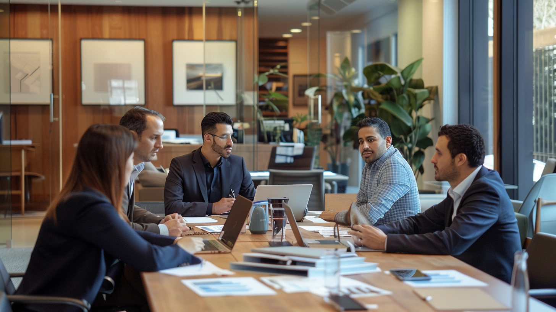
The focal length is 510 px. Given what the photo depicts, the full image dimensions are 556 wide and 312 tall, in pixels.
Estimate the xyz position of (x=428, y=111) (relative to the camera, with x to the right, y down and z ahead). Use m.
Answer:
(1.93, -0.57, 6.50)

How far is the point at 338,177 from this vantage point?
5.43m

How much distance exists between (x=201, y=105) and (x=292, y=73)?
3341mm

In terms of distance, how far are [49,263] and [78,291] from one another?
0.15m

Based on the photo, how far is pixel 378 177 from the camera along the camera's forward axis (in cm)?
297

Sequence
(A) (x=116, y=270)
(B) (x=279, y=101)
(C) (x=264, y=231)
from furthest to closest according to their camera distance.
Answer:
1. (B) (x=279, y=101)
2. (C) (x=264, y=231)
3. (A) (x=116, y=270)

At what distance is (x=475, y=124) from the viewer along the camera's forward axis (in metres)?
5.96

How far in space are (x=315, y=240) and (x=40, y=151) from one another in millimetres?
5827

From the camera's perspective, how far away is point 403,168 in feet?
9.40

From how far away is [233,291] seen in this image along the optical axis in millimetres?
1498

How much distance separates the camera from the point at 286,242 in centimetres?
220

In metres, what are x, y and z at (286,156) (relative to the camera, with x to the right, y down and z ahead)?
(0.10, 0.01, 5.58)

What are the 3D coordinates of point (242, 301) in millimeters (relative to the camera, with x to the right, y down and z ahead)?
(-99, 404, 1405)

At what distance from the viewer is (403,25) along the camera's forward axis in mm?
7086

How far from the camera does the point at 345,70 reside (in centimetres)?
727

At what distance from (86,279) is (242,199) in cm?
73

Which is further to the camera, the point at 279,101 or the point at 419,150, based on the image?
the point at 279,101

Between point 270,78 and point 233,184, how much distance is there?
8.03 meters

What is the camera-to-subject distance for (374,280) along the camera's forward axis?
164cm

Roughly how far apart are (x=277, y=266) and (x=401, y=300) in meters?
0.44

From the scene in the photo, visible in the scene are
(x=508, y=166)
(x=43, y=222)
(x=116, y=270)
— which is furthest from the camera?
(x=508, y=166)

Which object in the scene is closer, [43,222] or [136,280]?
[43,222]

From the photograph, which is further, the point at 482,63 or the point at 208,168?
the point at 482,63
